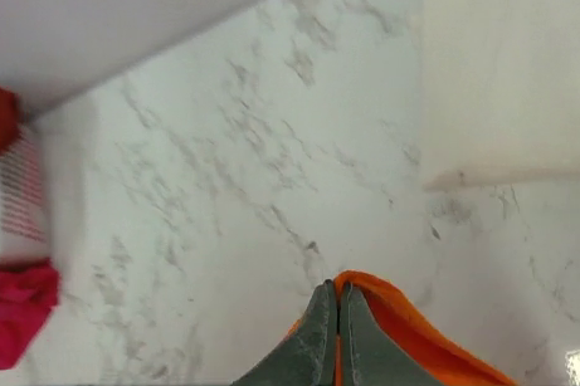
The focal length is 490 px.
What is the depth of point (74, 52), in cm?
61.4
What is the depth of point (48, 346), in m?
0.634
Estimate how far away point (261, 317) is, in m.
0.532
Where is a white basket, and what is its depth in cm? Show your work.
Position in the image: (11, 175)
Endpoints: (5, 153), (16, 265)
Size in pixels = sqrt((16 - 5)**2 + (265 - 153)**2) = 113 px
Actual size ~ 13.9 cm
Distance = focal length * actual size / size in pixels = 490 * 13.9 / 113 = 60.3 cm
